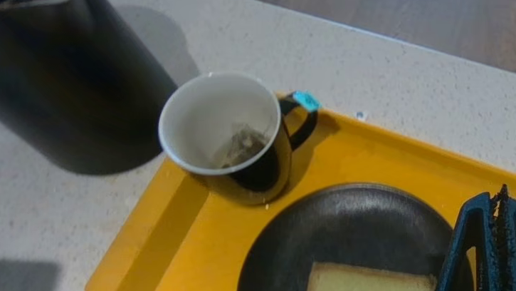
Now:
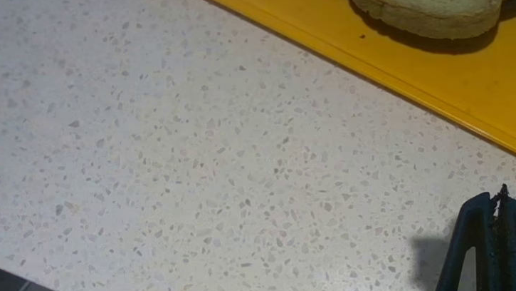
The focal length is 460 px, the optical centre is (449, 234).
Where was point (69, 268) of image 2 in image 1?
out of view
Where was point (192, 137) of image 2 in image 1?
out of view
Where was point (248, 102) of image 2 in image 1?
out of view
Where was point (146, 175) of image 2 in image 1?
out of view
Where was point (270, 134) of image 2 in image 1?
out of view
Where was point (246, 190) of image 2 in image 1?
out of view
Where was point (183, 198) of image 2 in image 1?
out of view
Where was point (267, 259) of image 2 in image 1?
out of view
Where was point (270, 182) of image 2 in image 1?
out of view
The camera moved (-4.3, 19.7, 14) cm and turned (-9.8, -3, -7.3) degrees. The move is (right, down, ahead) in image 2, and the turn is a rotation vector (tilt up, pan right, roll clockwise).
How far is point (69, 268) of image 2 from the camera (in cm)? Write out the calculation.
In image 1: out of view, so can't triangulate
Estimated depth ≈ 23.7 cm
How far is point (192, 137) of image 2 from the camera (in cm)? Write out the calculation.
In image 1: out of view, so can't triangulate
Estimated depth ≈ 25.5 cm
